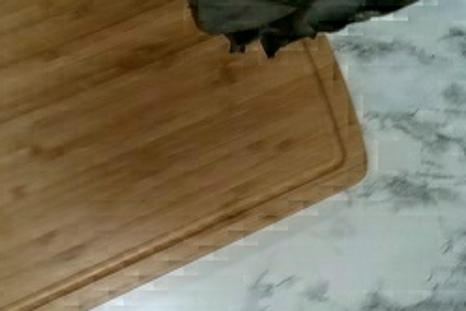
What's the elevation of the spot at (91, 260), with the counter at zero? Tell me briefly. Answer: Measured up from the counter, the spot at (91, 260) is at 0.017 m.
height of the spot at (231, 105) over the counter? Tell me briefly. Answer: The spot at (231, 105) is 0.018 m above the counter.
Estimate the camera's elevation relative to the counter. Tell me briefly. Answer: The lens's height over the counter is 0.398 m.
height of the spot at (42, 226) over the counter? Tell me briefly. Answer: The spot at (42, 226) is 0.017 m above the counter.
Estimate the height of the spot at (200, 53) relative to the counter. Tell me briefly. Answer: Measured up from the counter, the spot at (200, 53) is at 0.016 m.
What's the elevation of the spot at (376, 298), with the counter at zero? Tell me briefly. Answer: Relative to the counter, the height of the spot at (376, 298) is 0.000 m.
